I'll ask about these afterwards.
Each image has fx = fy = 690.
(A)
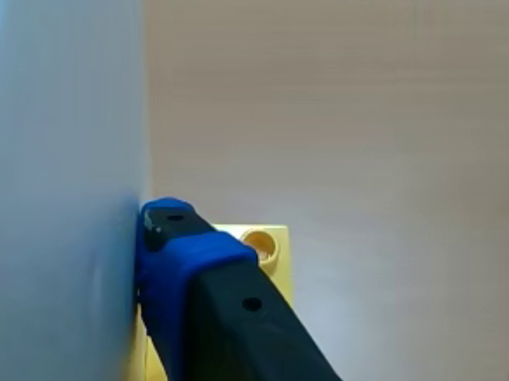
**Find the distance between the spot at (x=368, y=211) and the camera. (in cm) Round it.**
Estimated at 31 centimetres.

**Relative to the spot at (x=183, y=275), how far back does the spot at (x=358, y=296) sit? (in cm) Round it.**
Something like 18 centimetres.

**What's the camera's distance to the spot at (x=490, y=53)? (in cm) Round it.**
Looks like 38 centimetres.

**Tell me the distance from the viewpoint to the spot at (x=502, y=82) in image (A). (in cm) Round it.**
Roughly 37 centimetres from the viewpoint.

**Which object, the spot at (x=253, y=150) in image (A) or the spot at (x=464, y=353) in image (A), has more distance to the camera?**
The spot at (x=253, y=150) in image (A), it's more distant.

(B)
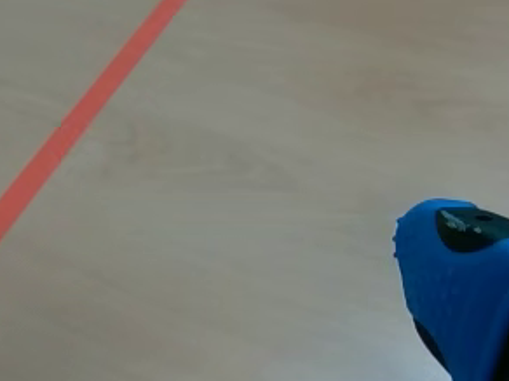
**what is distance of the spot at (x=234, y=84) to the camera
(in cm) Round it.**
Depth: 51 centimetres.

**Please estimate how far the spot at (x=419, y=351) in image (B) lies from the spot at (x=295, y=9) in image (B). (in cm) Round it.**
About 32 centimetres.

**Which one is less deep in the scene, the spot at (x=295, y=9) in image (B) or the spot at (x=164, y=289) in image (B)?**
The spot at (x=164, y=289) in image (B).

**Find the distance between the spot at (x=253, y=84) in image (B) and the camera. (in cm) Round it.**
51 centimetres, roughly.

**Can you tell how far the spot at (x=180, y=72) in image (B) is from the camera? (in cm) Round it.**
About 52 centimetres.

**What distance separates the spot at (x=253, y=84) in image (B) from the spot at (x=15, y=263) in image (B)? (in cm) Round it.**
Just about 22 centimetres.

